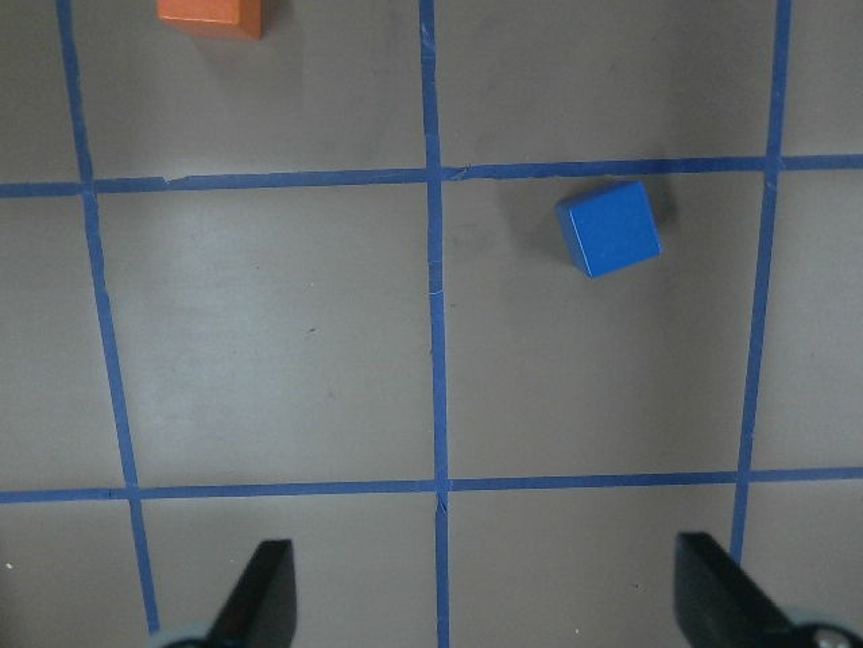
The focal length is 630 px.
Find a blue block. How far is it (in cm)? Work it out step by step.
Position in the image: (607, 223)
Edges: (566, 243), (652, 214)
Size in pixels = sqrt((652 - 566)^2 + (243 - 214)^2) = 91 px
Physical size: about 5.7 cm
Distance = focal length * physical size / size in pixels = 630 * 5.7 / 91 = 39.5 cm
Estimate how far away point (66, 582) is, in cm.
52.0
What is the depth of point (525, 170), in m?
0.441
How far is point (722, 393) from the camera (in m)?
0.479
